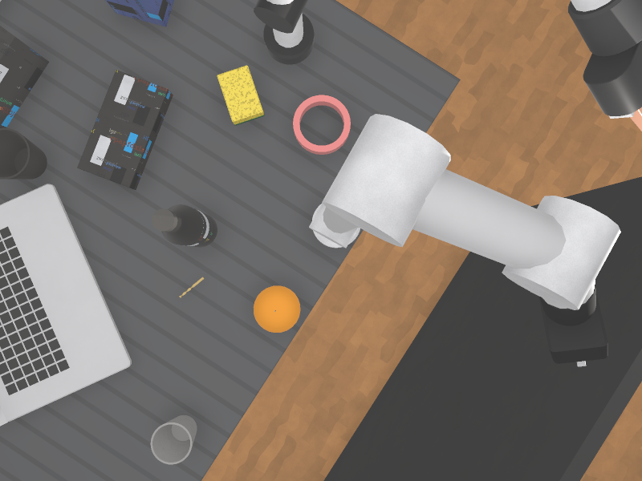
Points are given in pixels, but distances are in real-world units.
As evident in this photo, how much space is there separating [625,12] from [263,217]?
0.613m

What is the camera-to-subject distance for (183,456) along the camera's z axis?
0.898m

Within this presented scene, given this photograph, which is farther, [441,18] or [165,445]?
[441,18]

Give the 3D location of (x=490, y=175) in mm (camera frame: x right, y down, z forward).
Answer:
(531, -202, 1786)

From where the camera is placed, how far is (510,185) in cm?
178.5

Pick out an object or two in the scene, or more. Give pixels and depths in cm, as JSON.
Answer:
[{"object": "bottle", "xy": [185, 225], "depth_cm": 81.0}, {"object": "box", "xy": [125, 130], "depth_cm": 95.4}]

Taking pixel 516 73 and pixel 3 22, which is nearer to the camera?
pixel 3 22

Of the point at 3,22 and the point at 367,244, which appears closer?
the point at 3,22

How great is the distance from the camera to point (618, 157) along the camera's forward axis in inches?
70.40

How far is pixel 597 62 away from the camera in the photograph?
0.602m

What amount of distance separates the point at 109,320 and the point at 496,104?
135.3 cm

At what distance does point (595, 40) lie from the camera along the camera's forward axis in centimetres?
58.3

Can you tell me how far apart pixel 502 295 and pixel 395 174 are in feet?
3.154

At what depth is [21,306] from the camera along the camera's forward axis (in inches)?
38.04

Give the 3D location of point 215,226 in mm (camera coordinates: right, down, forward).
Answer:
(-179, -24, 968)

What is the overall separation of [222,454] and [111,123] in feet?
3.841

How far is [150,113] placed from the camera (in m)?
0.955

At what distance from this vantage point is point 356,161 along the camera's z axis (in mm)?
371
